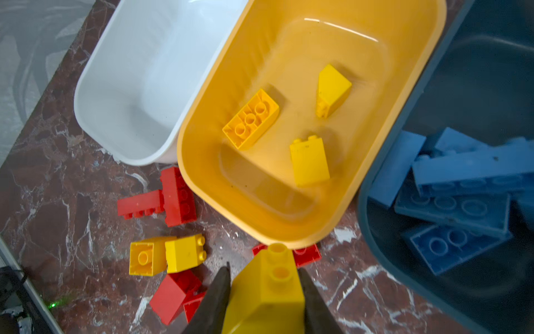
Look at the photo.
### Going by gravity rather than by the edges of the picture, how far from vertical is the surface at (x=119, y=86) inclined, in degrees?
5

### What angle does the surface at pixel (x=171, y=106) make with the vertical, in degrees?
89

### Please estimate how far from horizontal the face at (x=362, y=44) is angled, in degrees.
7

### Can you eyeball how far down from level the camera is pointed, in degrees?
76

